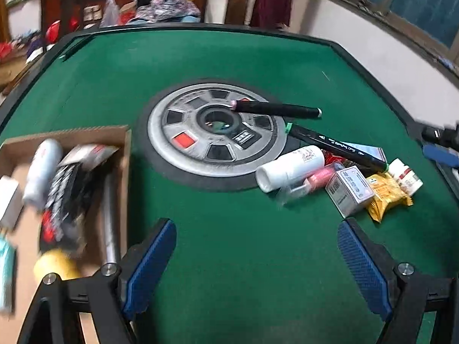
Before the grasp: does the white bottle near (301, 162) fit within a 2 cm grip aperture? Nope
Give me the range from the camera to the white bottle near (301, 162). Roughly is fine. 25 cm
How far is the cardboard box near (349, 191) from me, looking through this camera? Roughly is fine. 23 cm
